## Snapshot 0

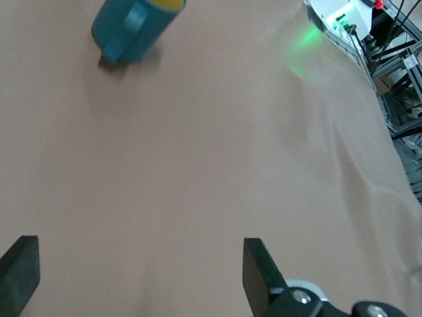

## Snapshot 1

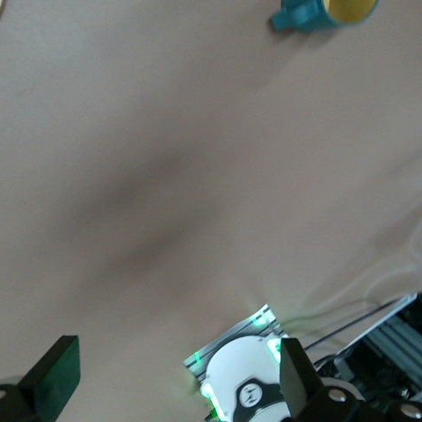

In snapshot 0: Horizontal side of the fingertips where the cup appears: left
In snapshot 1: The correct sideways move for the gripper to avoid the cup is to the left.
